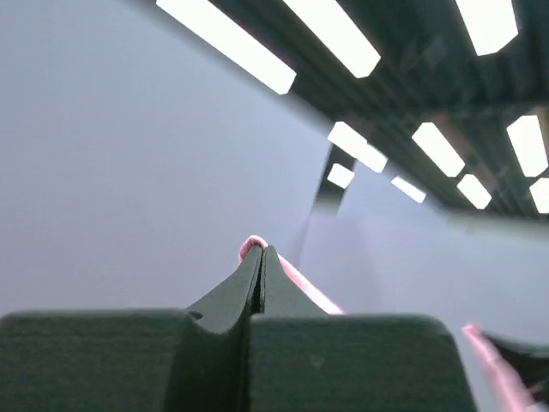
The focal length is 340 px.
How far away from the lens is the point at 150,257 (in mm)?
756

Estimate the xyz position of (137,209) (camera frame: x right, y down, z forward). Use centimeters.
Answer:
(-29.3, -0.2, 70.3)

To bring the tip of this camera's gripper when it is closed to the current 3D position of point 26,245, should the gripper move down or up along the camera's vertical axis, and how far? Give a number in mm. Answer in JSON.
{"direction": "down", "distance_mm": 43}

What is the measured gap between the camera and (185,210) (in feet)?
2.585

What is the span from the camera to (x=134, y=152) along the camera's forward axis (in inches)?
26.13

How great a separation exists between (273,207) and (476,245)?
55.0 centimetres

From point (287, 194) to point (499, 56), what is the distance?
189.8 cm

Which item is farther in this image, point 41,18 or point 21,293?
point 21,293

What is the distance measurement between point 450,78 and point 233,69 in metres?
2.161

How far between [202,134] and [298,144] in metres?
0.338

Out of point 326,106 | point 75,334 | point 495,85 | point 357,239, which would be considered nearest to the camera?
point 75,334

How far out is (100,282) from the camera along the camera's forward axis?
68.8cm

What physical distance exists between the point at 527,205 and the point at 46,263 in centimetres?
460.3

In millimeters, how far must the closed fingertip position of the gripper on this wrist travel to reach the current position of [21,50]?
569

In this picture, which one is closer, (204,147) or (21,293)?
(21,293)

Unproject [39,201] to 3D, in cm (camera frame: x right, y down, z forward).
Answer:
(-40.7, -1.6, 57.0)

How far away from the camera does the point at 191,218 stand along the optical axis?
80.6cm

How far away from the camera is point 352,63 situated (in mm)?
2327

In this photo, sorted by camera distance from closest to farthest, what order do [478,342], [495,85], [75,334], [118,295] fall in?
1. [75,334]
2. [478,342]
3. [118,295]
4. [495,85]

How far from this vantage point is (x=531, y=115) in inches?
99.07

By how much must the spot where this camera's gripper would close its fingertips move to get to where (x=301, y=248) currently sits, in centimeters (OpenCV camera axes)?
(8.8, 11.2, 99.5)

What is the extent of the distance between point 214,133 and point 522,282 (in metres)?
0.799

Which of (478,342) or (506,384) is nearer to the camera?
(506,384)

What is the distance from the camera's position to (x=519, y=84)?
2.234 metres

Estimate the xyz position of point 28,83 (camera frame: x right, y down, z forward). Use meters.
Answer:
(-0.383, -0.196, 0.511)

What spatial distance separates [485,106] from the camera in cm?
255.8

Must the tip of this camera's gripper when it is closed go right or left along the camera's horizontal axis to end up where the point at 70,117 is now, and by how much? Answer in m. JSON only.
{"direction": "left", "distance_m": 0.347}
